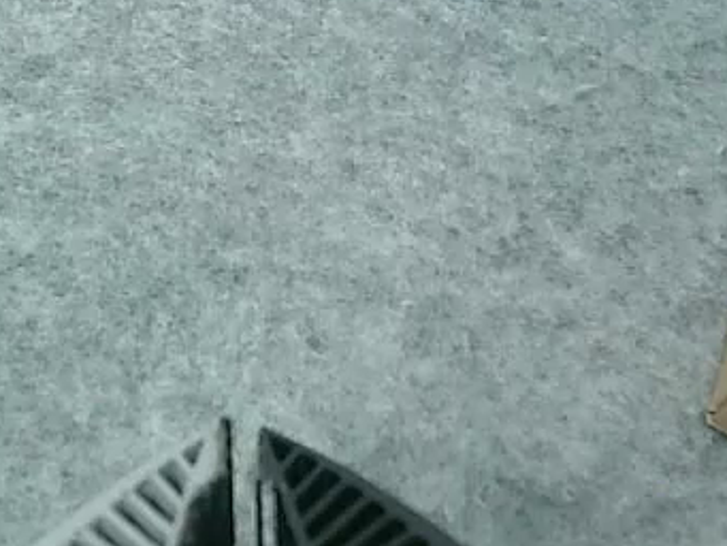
camera distance difference the spot at pixel (393, 39) vs the spot at pixel (126, 225) ... 60mm
straight-line distance the spot at pixel (265, 182) to the spot at pixel (118, 105) ... 47mm
direct distance the spot at pixel (180, 261)–the spot at pixel (676, 431) ... 137mm
camera depth of the spot at pixel (265, 182) ... 266mm
viewer distance to the spot at pixel (329, 143) ... 276mm
